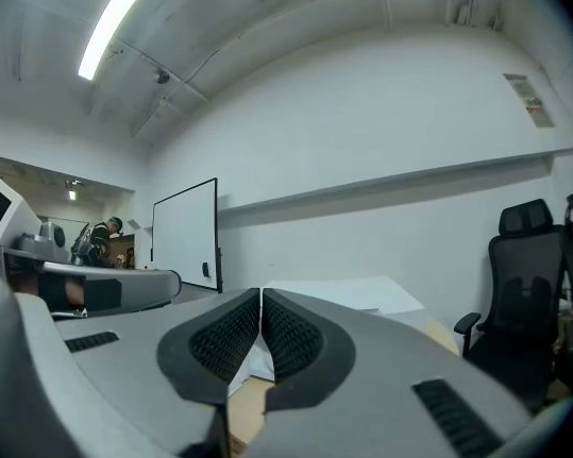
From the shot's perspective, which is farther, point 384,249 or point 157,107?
point 157,107

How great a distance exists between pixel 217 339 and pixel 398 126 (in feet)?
4.118

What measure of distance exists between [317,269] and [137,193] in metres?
2.988

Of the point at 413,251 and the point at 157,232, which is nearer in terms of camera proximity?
the point at 413,251

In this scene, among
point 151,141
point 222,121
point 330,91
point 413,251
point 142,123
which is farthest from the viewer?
point 151,141

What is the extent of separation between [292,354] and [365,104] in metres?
1.340

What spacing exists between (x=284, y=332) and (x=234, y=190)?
4.303 feet

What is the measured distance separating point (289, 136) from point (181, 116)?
2.005m

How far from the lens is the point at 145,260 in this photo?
184.3cm

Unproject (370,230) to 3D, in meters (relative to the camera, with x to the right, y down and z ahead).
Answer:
(0.538, 0.013, 0.984)

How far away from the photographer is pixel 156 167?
6.409 ft

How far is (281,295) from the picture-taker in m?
0.099

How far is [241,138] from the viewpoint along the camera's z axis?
4.194ft

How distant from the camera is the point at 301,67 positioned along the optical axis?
107.9 cm

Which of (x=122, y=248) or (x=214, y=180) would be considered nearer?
(x=214, y=180)

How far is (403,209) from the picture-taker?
35.60 inches

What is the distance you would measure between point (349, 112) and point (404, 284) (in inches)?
46.29

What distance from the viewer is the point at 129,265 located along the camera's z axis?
6.753 ft

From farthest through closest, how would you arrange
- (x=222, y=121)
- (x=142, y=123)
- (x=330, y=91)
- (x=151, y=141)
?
1. (x=151, y=141)
2. (x=142, y=123)
3. (x=222, y=121)
4. (x=330, y=91)

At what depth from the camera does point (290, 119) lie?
1.098m

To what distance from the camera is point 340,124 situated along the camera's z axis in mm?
948

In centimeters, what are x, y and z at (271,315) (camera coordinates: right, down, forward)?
(-0.9, 5.5, 9.7)

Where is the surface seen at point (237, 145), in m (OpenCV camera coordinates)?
(-0.434, -0.762, 1.290)
